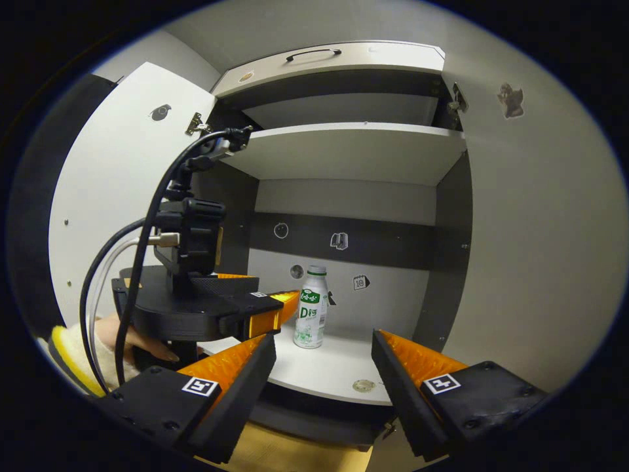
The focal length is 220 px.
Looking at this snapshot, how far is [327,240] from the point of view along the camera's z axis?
1.613 ft

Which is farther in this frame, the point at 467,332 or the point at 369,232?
the point at 369,232

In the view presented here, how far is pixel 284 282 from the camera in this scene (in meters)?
0.52

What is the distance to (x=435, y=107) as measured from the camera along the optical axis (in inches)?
12.55

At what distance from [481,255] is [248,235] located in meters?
0.53

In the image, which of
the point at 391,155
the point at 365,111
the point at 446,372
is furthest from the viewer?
the point at 365,111

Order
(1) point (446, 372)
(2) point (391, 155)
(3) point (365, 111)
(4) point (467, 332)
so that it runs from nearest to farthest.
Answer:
(1) point (446, 372) < (4) point (467, 332) < (2) point (391, 155) < (3) point (365, 111)

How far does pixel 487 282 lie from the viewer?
0.15m

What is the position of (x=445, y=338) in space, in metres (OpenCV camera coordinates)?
(0.181, 0.159, 0.212)

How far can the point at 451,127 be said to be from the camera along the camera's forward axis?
0.25m

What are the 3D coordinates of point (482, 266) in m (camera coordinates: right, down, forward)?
(0.173, 0.034, 0.162)

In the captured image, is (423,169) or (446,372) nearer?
(446,372)

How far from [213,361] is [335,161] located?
40.9cm

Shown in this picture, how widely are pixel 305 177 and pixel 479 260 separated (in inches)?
17.72

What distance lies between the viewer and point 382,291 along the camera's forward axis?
44.4 centimetres

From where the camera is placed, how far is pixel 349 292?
46.7cm

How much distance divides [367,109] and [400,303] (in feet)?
1.72

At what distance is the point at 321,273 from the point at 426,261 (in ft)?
0.80

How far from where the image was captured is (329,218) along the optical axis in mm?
497

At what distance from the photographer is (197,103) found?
29.9 cm

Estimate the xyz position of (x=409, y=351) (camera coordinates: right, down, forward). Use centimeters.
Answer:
(5.7, 7.9, 9.8)

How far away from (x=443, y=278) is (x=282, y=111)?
56.1cm

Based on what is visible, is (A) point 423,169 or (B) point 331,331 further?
(B) point 331,331
